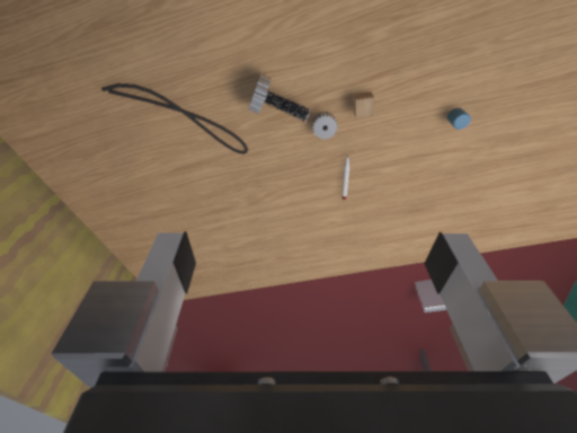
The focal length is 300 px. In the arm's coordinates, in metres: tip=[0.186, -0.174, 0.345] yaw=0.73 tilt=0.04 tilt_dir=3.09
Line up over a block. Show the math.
Block: pixel (363, 104)
Going straight down, the gripper lands at: (303, 66)
Gap right in the picture ≈ 0.080 m
Gap up in the picture ≈ -0.038 m
Picture right, in the arm's axes = (cos(yaw), sin(yaw)) = (cos(0.73), sin(0.73)) = (0.745, 0.667)
Picture up, in the arm's axes = (-sin(yaw), cos(yaw)) = (-0.667, 0.745)
Move = gap right × picture right + gap up × picture up = 0.080 × (0.745, 0.667) + (-0.038) × (-0.667, 0.745) = (0.085, 0.025) m
Goal = tip + move = (0.186, -0.174) + (0.085, 0.025) = (0.271, -0.149) m
Length of the move = √(0.085² + 0.025²) = 0.089 m
Already lined up (within 0.02 m)? 0.089 ≥ 0.02, so no
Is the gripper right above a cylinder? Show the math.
Cylinder: pixel (459, 118)
Going straight down, the gripper lands at: (303, 66)
Gap right in the picture ≈ 0.212 m
Gap up in the picture ≈ -0.056 m
Picture right, in the arm's axes = (cos(yaw), sin(yaw)) = (cos(0.73), sin(0.73)) = (0.745, 0.667)
Picture up, in the arm's axes = (-sin(yaw), cos(yaw)) = (-0.667, 0.745)
Move = gap right × picture right + gap up × picture up = 0.212 × (0.745, 0.667) + (-0.056) × (-0.667, 0.745) = (0.195, 0.100) m
Goal = tip + move = (0.186, -0.174) + (0.195, 0.100) = (0.381, -0.074) m
Length of the move = √(0.195² + 0.100²) = 0.219 m
Lined up (within 0.02 m)? 0.219 ≥ 0.02, so no
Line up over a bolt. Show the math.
Bolt: pixel (275, 100)
Going straight down, the gripper lands at: (303, 66)
Gap right in the picture ≈ -0.034 m
Gap up in the picture ≈ -0.034 m
Picture right, in the arm's axes = (cos(yaw), sin(yaw)) = (cos(0.73), sin(0.73)) = (0.745, 0.667)
Picture up, in the arm's axes = (-sin(yaw), cos(yaw)) = (-0.667, 0.745)
Move = gap right × picture right + gap up × picture up = -0.034 × (0.745, 0.667) + (-0.034) × (-0.667, 0.745) = (-0.003, -0.048) m
Goal = tip + move = (0.186, -0.174) + (-0.003, -0.048) = (0.183, -0.222) m
Length of the move = √((-0.003)² + (-0.048)²) = 0.048 m
Already lined up (within 0.02 m)? 0.048 ≥ 0.02, so no
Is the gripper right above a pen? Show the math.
Pen: pixel (345, 179)
Going straight down, the gripper lands at: (303, 66)
Gap right in the picture ≈ 0.076 m
Gap up in the picture ≈ -0.166 m
Picture right, in the arm's axes = (cos(yaw), sin(yaw)) = (cos(0.73), sin(0.73)) = (0.745, 0.667)
Picture up, in the arm's axes = (-sin(yaw), cos(yaw)) = (-0.667, 0.745)
Move = gap right × picture right + gap up × picture up = 0.076 × (0.745, 0.667) + (-0.166) × (-0.667, 0.745) = (0.167, -0.073) m
Goal = tip + move = (0.186, -0.174) + (0.167, -0.073) = (0.353, -0.247) m
Length of the move = √(0.167² + (-0.073)²) = 0.182 m
Lined up (within 0.02 m)? 0.182 ≥ 0.02, so no
